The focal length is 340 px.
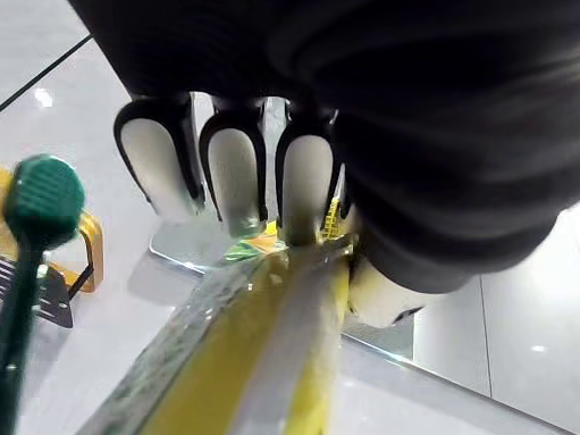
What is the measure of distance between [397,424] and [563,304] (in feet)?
1.64

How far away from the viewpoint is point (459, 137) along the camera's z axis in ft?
0.20

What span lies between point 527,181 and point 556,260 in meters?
0.89

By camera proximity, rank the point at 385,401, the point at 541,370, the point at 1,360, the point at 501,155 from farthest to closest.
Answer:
1. the point at 541,370
2. the point at 385,401
3. the point at 1,360
4. the point at 501,155

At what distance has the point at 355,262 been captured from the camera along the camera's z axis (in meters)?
0.11

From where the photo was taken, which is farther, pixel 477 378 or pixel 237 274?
pixel 477 378

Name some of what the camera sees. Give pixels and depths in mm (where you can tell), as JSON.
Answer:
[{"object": "yellow-green tube", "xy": [254, 399], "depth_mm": 68}, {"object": "gold-framed rack", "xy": [72, 276]}, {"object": "green toothbrush", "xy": [20, 273], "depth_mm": 95}]

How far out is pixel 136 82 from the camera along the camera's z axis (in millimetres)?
82

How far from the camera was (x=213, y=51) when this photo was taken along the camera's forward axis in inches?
2.82

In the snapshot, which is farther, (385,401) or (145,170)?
(385,401)

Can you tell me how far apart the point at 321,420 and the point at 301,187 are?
2.44 inches

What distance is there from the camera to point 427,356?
0.48m

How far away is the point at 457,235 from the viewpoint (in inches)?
2.98

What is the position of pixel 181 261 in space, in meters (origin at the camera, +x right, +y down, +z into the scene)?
(-0.128, 0.053, 0.399)

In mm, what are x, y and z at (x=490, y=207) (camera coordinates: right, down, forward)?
(39, -2, 68)

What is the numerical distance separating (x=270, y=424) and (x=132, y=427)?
0.084 ft

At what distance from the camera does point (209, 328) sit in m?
0.08

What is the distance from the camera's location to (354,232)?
106 millimetres
